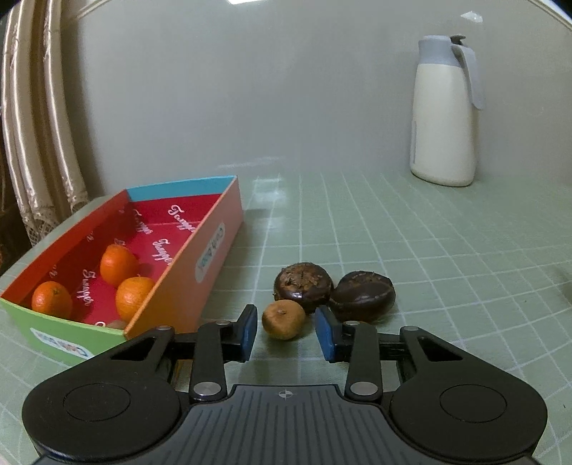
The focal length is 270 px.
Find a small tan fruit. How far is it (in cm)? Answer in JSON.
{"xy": [282, 317], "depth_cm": 15.5}
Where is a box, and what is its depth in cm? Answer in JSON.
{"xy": [179, 228], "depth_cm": 31.5}
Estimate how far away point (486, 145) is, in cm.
43.6
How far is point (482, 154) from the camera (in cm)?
44.8
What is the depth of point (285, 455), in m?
0.04
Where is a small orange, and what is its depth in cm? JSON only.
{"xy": [118, 265], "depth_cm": 20.4}
